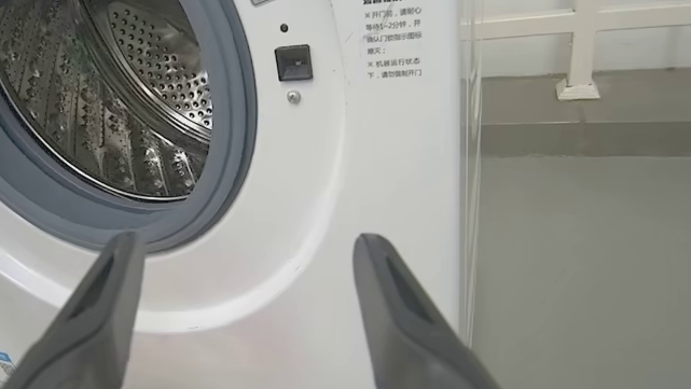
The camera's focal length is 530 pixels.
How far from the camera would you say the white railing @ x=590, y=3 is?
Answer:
Around 98.5 cm.
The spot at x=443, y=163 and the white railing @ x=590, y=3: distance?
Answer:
Around 82.4 cm.
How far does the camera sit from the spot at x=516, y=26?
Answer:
Around 102.6 cm.
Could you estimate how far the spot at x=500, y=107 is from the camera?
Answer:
Around 108.8 cm.
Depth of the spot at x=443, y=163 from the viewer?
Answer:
Around 31.6 cm.
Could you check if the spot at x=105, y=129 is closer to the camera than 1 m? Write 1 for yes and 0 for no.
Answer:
1
